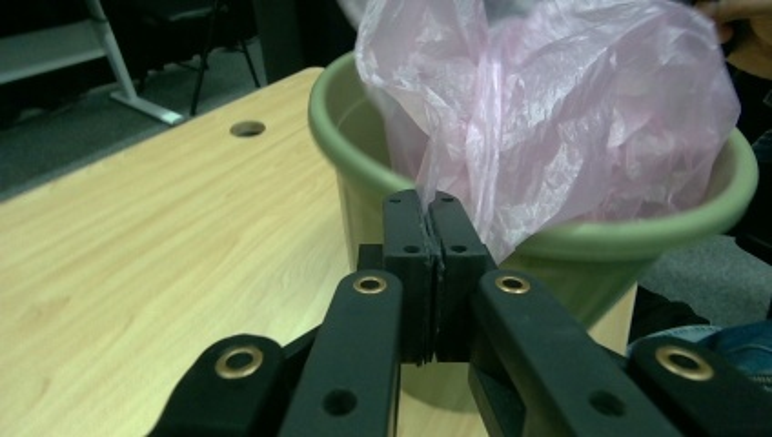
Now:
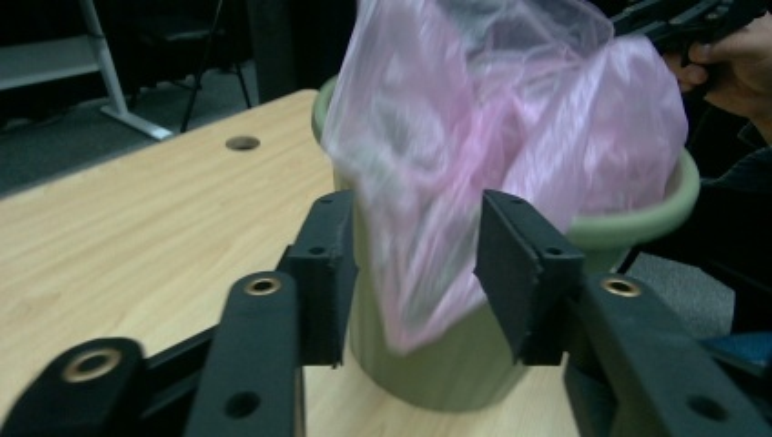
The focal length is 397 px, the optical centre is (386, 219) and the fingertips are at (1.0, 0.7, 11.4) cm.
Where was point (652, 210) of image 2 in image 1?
[701, 208]
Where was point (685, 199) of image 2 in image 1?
[742, 193]
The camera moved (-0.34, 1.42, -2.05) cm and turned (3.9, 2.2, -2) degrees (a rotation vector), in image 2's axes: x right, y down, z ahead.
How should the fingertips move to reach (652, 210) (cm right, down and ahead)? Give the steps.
In image 1: (701, 208)
Lens distortion: small
Corrected for the turn = (701, 208) rotated by (-3.9, -2.2, 2) degrees = (677, 245)
Parallax in y = 245 - 210 = 35 px
Pixels from centre = 245 - 219 = 26 px
Depth = (focal length * move down - pixels from centre * move ahead) / parallax = (397 * 1.42 - 26 * (-2.05)) / 35 = (563.74 - (-53.3)) / 35 = 617.04 / 35 = 17.6 cm
Right of the camera = (x - centre x) * depth / focal length = (652 - 386) * 17.6 / 397 = 11.8 cm
Down from the camera = (y - centre y) * depth / focal length = (210 - 219) * 17.6 / 397 = -0.4 cm
From the fingertips = (right, down, depth) - fingertips = (11.8, -0.4, 17.6) - (1.0, 0.7, 11.4) = (10.8, -1.1, 6.2) cm
Between the fingers? no
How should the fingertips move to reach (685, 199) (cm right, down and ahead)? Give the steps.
In image 1: (742, 193)
Lens distortion: small
Corrected for the turn = (742, 193) rotated by (-3.9, -2.2, 2) degrees = (715, 232)
Parallax in y = 232 - 199 = 33 px
Pixels from centre = 232 - 219 = 13 px
Depth = (focal length * move down - pixels from centre * move ahead) / parallax = (397 * 1.42 - 13 * (-2.05)) / 33 = (563.74 - (-26.65)) / 33 = 590.39 / 33 = 17.9 cm
Right of the camera ~ 13.7 cm
Down from the camera ~ -0.9 cm
From the fingertips = (right, down, depth) - fingertips = (13.7, -0.9, 17.9) - (1.0, 0.7, 11.4) = (12.7, -1.6, 6.5) cm
Between the fingers? no
